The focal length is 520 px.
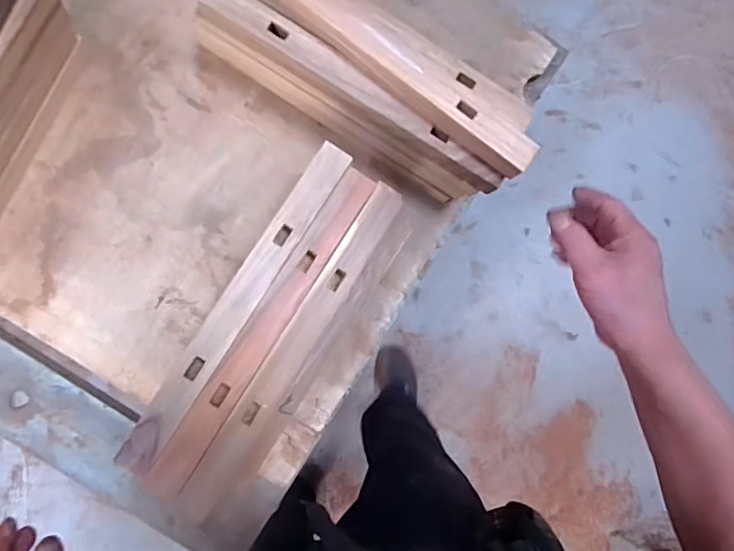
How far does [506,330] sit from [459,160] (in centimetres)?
97.5

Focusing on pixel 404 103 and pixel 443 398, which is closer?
pixel 404 103

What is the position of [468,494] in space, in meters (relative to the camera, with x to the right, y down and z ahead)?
(0.131, 0.284, 0.669)

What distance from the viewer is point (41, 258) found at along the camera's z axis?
0.532 meters

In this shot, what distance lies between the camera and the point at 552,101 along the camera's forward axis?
1393mm

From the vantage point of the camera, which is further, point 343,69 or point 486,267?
point 486,267

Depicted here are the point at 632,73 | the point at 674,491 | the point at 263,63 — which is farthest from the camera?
the point at 632,73

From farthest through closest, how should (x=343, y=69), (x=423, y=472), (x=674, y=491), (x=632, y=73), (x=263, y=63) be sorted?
1. (x=632, y=73)
2. (x=423, y=472)
3. (x=263, y=63)
4. (x=343, y=69)
5. (x=674, y=491)

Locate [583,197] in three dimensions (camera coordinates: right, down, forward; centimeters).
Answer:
(18.2, -6.5, 43.6)

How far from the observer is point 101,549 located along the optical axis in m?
1.179

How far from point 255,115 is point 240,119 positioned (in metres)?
0.017

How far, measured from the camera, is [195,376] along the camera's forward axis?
0.437m

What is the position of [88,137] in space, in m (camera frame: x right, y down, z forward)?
(-0.300, -0.149, 0.556)

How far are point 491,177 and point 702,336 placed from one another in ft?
4.234

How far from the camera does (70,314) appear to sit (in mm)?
530

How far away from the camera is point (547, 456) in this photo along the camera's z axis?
1.354 metres

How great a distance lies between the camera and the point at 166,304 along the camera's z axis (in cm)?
55.2

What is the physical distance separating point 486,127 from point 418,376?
3.001 feet

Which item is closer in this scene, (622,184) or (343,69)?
(343,69)

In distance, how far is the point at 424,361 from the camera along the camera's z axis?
131.1 cm

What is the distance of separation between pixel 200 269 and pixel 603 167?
1236mm

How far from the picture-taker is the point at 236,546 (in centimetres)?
53.9

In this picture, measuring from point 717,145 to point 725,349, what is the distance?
0.580 metres
